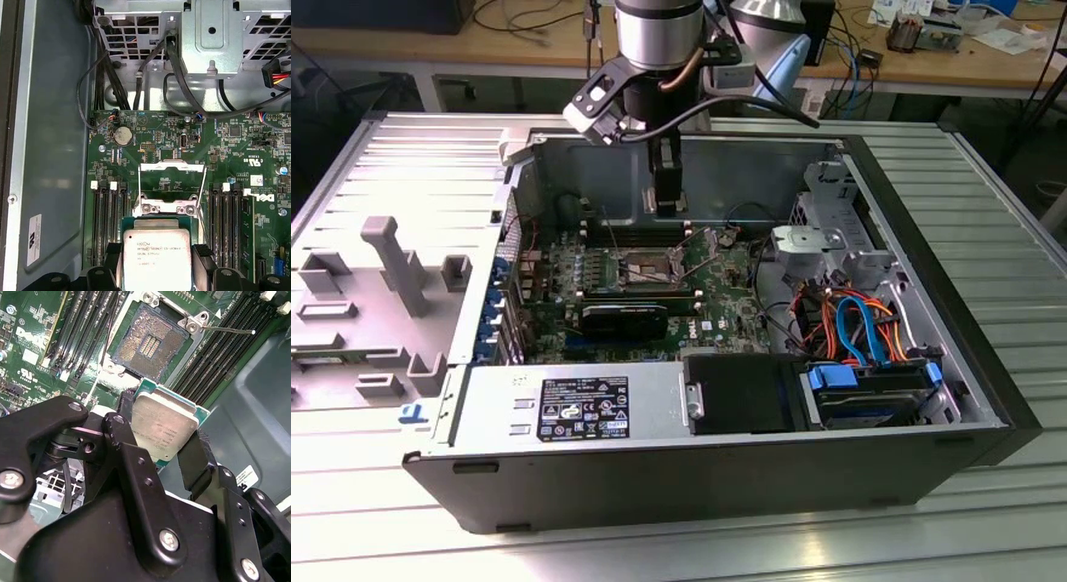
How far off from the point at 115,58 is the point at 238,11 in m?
0.14

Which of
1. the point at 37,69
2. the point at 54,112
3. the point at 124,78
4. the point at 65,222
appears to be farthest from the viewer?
the point at 124,78

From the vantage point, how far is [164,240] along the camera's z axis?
15.0 centimetres

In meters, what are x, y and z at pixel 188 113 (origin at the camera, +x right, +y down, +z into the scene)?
(0.048, -0.037, 0.276)

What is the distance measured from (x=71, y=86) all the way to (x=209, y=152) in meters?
0.16

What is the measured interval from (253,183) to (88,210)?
0.590ft

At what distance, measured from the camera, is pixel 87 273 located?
0.11 metres

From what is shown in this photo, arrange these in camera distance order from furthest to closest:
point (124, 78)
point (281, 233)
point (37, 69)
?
point (124, 78), point (281, 233), point (37, 69)

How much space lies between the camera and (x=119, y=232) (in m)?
0.25

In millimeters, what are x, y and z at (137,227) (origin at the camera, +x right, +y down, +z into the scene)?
(-5, 53, 154)

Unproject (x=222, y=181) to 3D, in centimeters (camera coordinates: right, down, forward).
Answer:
(8.2, 3.8, 26.1)

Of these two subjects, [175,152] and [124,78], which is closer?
[175,152]

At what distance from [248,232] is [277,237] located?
0.05m

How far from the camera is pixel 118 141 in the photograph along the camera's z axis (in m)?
0.26

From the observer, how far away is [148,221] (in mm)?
157

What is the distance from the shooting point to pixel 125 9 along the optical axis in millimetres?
201

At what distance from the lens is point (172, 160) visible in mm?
261

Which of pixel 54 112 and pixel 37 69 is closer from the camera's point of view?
pixel 37 69

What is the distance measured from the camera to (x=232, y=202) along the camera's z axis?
25.3 cm

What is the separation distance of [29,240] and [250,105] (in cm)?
26.1

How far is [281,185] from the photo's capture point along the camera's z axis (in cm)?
25.9

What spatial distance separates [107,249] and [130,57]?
21.5cm

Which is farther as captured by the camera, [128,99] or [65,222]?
[128,99]
